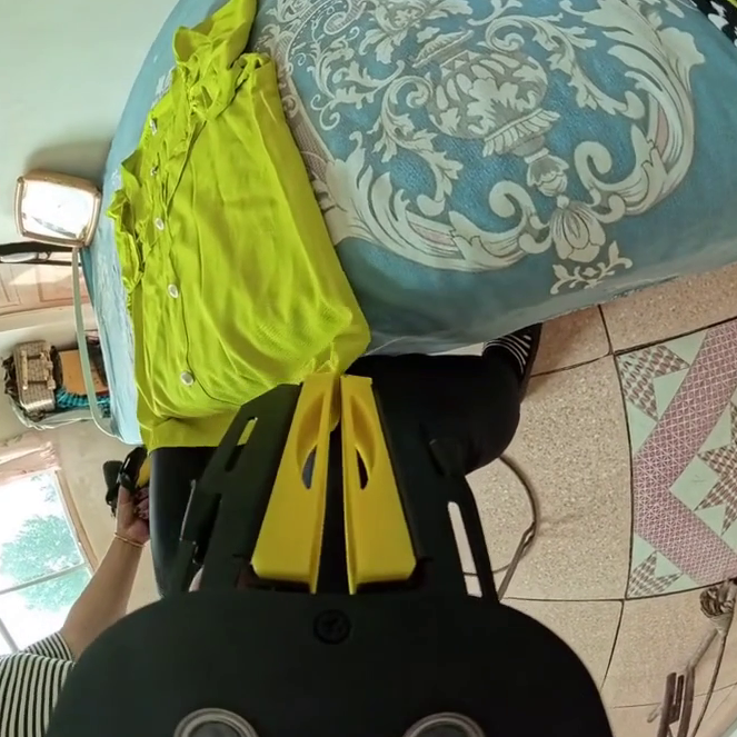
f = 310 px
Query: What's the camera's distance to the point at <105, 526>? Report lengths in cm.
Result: 260 cm
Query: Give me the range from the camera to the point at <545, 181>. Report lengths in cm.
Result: 15 cm
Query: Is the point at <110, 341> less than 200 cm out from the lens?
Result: yep
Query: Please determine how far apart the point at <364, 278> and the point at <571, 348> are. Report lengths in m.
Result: 0.69 m
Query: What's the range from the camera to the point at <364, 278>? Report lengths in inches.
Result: 9 in
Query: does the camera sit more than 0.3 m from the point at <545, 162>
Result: nope
